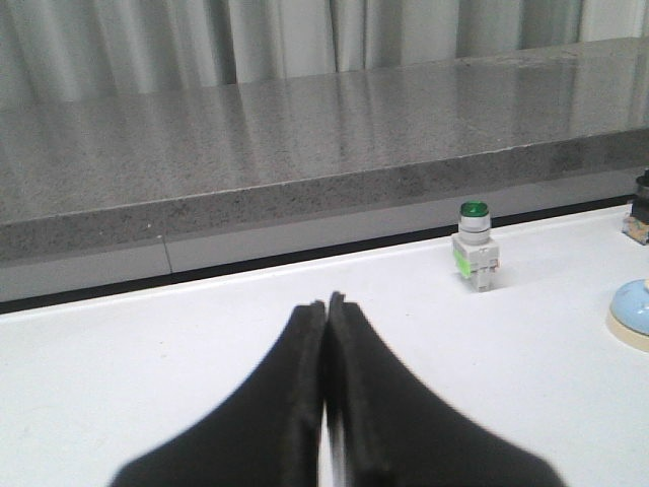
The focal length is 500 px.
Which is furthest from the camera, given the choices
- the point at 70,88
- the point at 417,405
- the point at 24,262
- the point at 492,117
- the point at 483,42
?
the point at 483,42

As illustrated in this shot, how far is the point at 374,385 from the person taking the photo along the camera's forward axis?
0.080m

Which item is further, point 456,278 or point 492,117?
point 492,117

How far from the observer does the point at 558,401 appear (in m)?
0.339

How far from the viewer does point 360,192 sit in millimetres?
514

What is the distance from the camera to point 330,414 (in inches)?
4.15

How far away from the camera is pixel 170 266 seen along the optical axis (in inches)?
20.32

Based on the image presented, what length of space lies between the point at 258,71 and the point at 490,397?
89.6cm

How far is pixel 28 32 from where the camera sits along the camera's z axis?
0.994 meters

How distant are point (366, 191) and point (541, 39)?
96.1 centimetres

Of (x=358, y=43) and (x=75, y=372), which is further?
(x=358, y=43)

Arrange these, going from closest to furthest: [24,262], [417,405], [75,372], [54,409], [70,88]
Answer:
[417,405], [54,409], [75,372], [24,262], [70,88]

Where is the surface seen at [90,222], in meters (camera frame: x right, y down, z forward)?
(-0.220, 0.002, 0.469)

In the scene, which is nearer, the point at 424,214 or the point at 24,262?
the point at 24,262

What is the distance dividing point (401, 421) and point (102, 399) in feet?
1.213

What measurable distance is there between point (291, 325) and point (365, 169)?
1.340 ft

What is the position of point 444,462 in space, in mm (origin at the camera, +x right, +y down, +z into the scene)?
(14, 29, 60)

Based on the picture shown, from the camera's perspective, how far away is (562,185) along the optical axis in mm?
569

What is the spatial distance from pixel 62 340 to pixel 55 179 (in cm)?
20.6

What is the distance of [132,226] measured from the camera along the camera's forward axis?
0.480 m

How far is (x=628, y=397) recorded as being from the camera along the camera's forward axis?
33.7 centimetres

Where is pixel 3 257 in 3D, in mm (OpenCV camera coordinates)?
(-300, 34, 467)

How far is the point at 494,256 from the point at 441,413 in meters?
0.395
